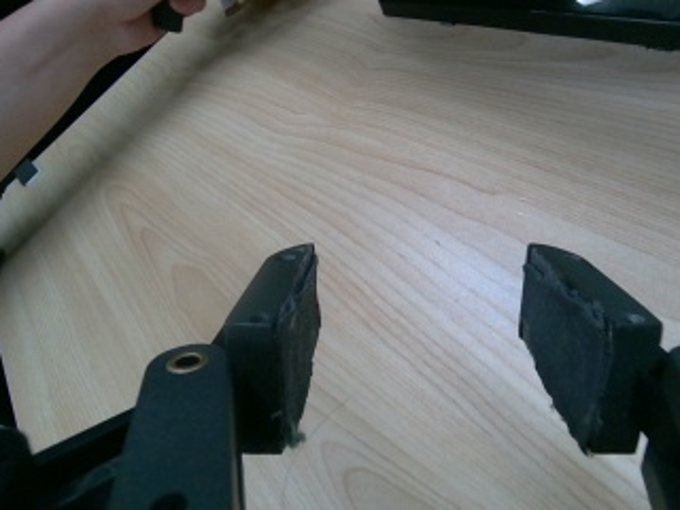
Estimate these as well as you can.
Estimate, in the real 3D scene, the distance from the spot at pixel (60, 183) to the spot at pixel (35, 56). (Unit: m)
Around 0.127 m
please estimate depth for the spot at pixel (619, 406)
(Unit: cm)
Around 6.9 cm
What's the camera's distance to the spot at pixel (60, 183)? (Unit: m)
Around 0.448 m
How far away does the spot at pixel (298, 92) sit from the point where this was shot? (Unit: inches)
Around 13.0 in
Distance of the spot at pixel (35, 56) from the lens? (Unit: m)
Around 0.354 m
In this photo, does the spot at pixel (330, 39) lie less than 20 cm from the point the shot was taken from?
No
